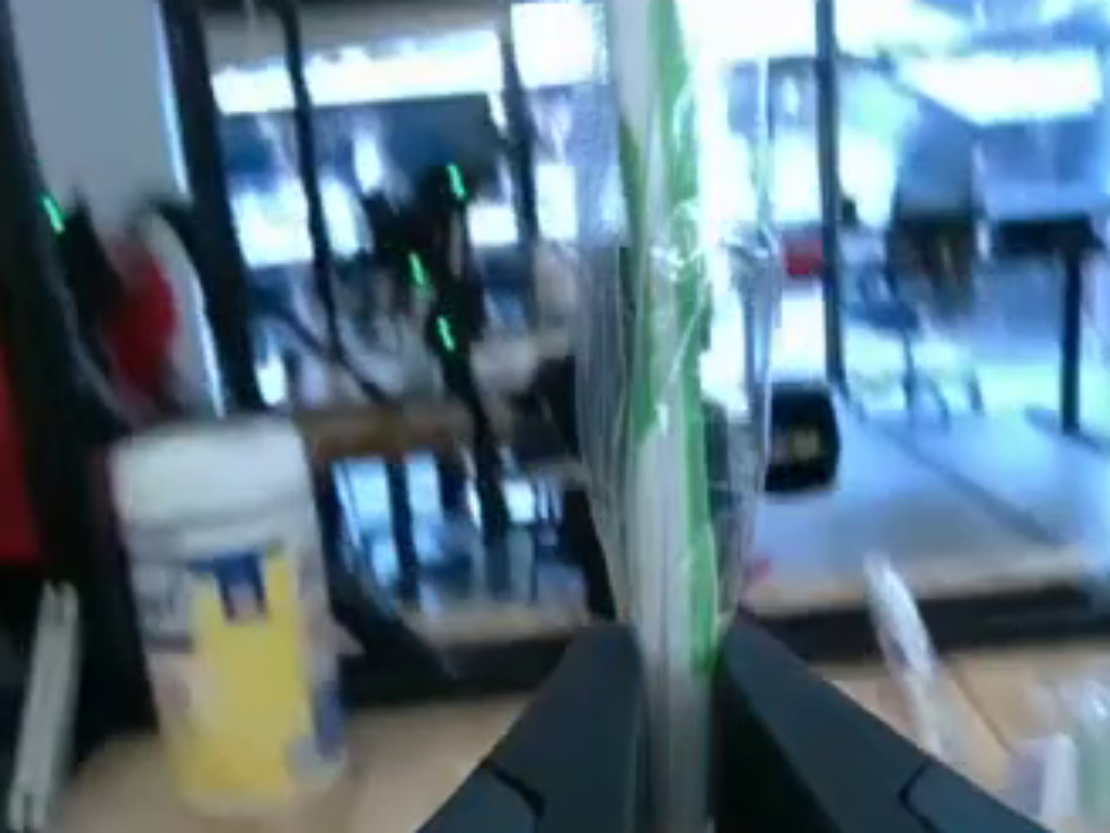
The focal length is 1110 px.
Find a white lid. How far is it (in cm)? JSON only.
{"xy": [197, 468], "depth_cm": 58.4}
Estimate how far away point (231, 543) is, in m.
0.584
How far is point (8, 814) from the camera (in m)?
0.645
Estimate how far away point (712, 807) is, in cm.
9.7
